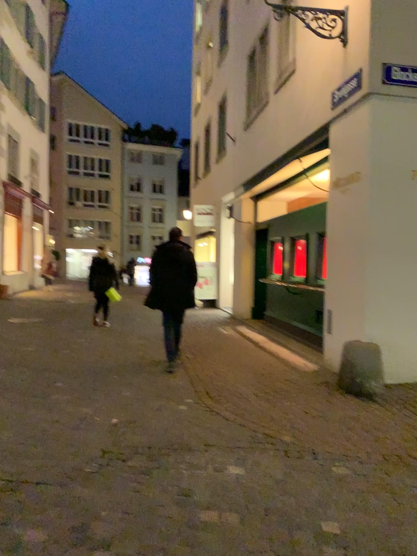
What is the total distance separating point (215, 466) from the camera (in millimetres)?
2848

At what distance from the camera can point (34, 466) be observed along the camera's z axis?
9.00ft

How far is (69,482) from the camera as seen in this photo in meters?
2.58

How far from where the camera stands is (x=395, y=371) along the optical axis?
471cm

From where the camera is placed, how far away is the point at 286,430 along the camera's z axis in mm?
3508

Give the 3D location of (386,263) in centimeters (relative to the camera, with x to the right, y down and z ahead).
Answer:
(185, -9, 477)

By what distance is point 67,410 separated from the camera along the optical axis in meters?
3.74

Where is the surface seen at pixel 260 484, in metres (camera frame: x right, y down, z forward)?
(0.30, 1.22, 2.65)

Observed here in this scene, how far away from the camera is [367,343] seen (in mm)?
4844

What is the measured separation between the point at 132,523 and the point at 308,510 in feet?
2.97

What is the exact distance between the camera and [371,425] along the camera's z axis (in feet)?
12.0

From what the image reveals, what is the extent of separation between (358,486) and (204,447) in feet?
3.31

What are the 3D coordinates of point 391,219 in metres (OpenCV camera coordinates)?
(1.89, -0.54, 4.76)

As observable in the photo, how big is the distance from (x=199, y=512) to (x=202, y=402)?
1.83 metres

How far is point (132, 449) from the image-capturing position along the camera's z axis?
3049 millimetres
